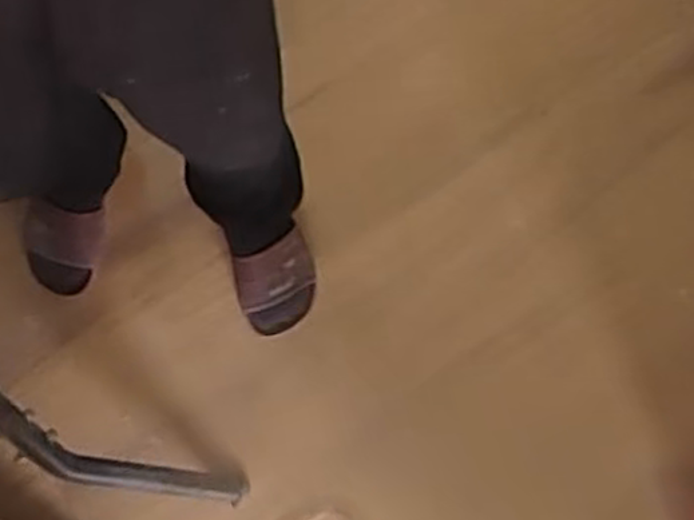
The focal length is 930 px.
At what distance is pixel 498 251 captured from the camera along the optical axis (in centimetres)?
123.8

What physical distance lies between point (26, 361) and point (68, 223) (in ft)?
0.597

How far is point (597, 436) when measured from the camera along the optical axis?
47.02 inches

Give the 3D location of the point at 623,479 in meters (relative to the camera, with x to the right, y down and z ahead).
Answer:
(0.346, 0.274, 1.174)

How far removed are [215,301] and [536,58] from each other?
54.9cm

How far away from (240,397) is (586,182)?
533 millimetres

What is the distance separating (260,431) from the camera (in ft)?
3.782

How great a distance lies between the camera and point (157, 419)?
3.789 ft

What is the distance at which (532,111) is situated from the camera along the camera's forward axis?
1.275 meters

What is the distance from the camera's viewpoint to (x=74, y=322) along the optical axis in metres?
1.180

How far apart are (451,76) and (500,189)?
17.5 cm

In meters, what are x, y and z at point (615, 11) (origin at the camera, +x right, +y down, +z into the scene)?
(0.364, -0.337, 1.269)

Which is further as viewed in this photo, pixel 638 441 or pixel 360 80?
pixel 360 80

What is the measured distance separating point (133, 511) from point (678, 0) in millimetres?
966

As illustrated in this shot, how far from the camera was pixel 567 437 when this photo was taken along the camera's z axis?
1201 mm

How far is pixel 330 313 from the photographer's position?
1.212 metres

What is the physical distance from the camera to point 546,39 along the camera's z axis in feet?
4.213

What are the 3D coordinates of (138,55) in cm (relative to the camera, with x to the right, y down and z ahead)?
(-13.3, -13.1, 59.2)

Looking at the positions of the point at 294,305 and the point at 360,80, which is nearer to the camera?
the point at 294,305

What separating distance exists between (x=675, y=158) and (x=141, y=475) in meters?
0.783
